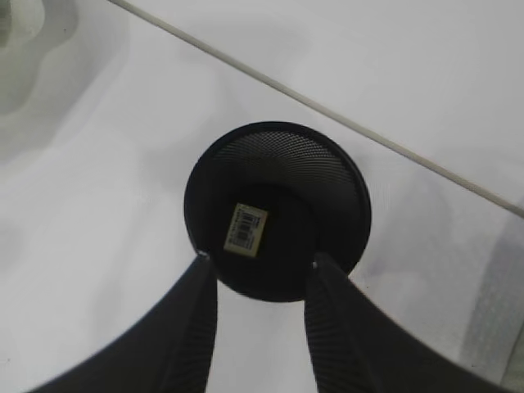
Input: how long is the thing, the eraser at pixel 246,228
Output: About 3.2 centimetres.
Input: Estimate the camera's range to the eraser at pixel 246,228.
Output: About 26.4 centimetres.
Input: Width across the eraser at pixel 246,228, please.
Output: About 2.2 centimetres.
